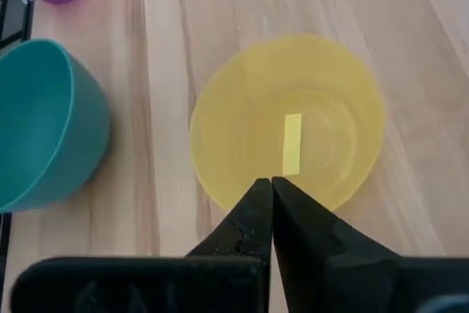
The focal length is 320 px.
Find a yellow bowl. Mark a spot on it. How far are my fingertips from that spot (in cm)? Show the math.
Where the fingertips would meet: at (268, 189), depth ≈ 10.9 cm
Yellow bowl: at (297, 75), depth ≈ 22.9 cm
Forward = object depth − fingertip depth = 22.9 − 10.9 = 12.0 cm
Right of the fingertips ≈ 3.2 cm
Down from the fingertips ≈ -6.1 cm
Total distance = √(forward² + right² + down²) = √(12.0² + 3.2² + (-6.1)²) = 13.8 cm
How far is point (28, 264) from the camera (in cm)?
30.0
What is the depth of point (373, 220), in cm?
19.2
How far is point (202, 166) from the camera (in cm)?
20.4
